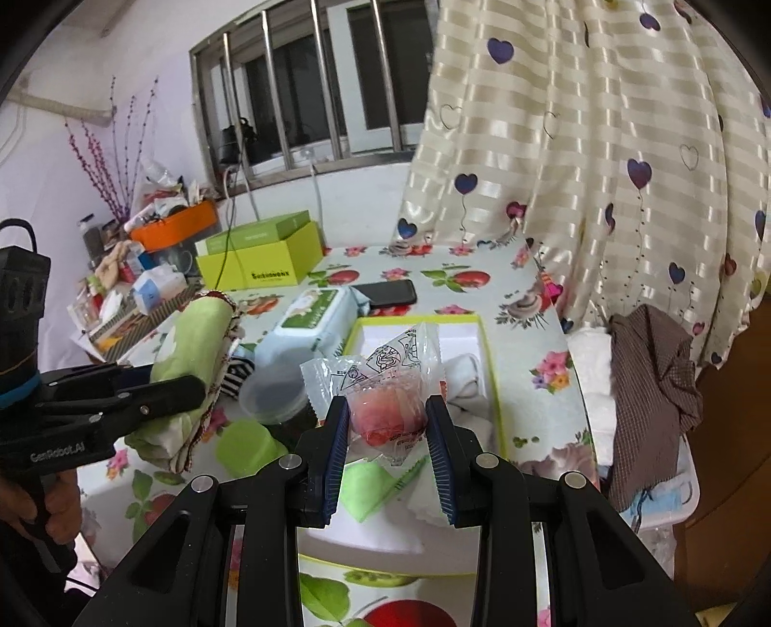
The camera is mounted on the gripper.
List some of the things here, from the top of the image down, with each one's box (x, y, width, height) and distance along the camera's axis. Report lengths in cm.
orange storage box: [130, 200, 87, 53]; 61.6 cm
yellow-green cardboard box: [197, 221, 126, 70]; 55.0 cm
black smartphone: [352, 280, 65, 29]; 47.6 cm
wet wipes package: [270, 286, 99, 71]; 32.6 cm
white box with green rim: [298, 314, 207, 262]; 18.0 cm
green lid: [215, 419, 73, 59]; 20.0 cm

